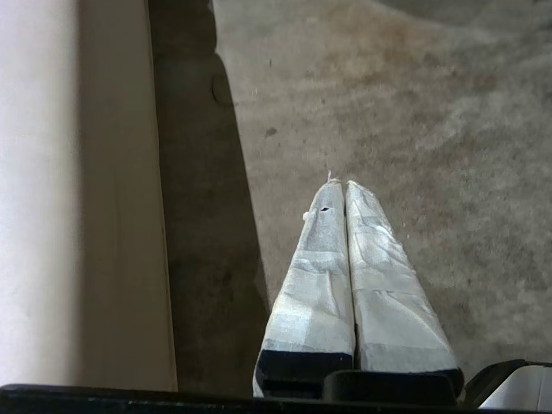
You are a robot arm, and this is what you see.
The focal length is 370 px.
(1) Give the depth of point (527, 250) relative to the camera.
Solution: 0.664 m
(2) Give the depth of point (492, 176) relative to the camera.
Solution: 0.727 m
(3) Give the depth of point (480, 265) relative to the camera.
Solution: 0.663 m
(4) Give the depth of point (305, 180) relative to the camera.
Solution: 0.760 m
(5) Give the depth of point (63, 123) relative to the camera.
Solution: 0.333 m
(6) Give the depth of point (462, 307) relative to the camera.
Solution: 0.639 m
